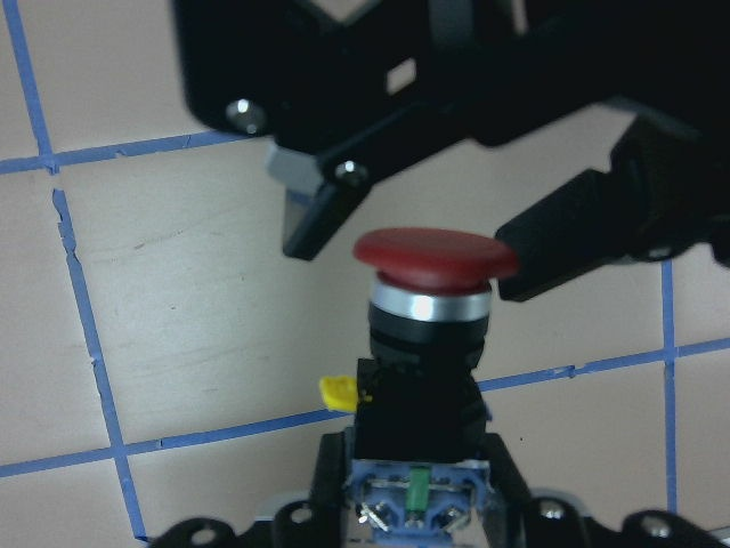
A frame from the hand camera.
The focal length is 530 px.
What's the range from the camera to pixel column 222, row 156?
The distance from the camera to pixel column 222, row 156 is 16.1 in.
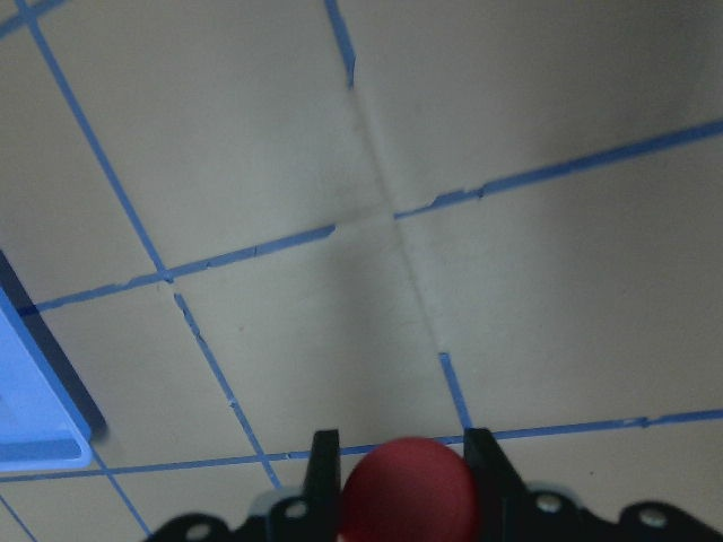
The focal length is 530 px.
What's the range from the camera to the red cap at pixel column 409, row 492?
The distance from the camera to the red cap at pixel column 409, row 492 is 5.5 in.
